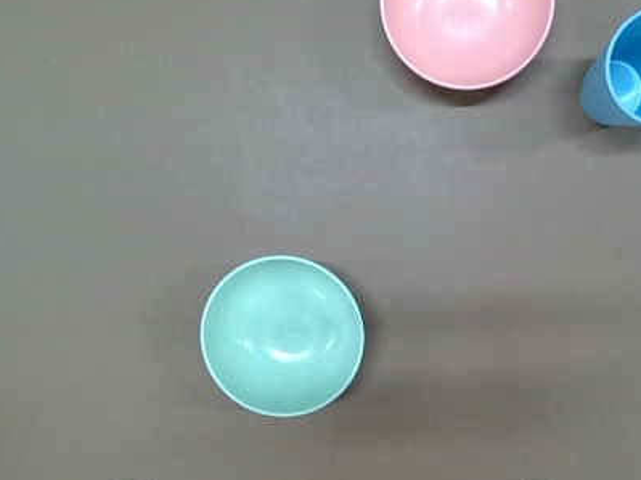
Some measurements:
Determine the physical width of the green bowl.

It's about 137 millimetres across.

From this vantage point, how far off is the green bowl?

About 560 millimetres.

